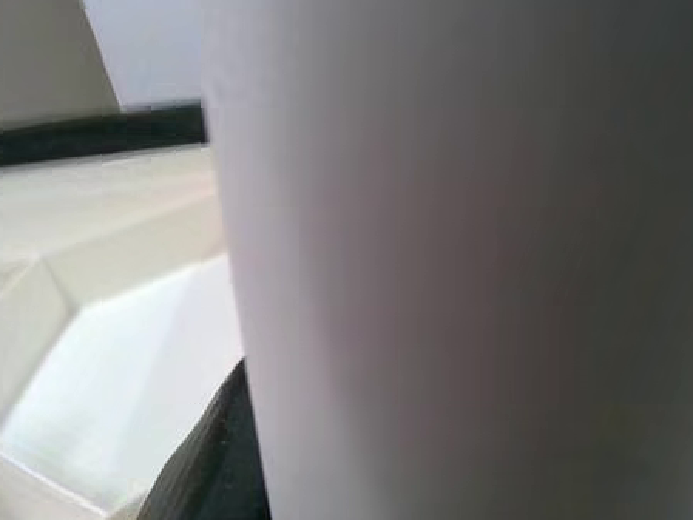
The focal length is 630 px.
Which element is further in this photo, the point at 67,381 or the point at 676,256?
the point at 67,381

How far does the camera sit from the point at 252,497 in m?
0.065

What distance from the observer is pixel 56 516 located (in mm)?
282

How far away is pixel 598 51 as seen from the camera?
4.1 cm

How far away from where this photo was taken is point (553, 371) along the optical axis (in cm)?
5.0

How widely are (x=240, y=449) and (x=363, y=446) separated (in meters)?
0.017

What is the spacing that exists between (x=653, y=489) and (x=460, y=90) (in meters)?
0.040

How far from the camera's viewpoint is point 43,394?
35.9 centimetres

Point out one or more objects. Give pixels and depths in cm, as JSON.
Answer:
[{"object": "leg", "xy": [522, 266], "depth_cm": 4.7}]

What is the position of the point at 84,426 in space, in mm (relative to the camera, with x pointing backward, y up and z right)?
(-336, -87, -136)

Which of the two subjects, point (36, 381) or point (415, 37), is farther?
point (36, 381)

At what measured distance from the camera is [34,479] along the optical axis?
293mm

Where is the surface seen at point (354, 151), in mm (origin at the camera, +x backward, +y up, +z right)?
(-48, 8, 1)

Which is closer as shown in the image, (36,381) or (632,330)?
(632,330)

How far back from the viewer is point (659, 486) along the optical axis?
54 millimetres

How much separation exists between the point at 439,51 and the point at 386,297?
20 millimetres

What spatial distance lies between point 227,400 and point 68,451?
0.286 m

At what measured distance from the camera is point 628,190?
44mm
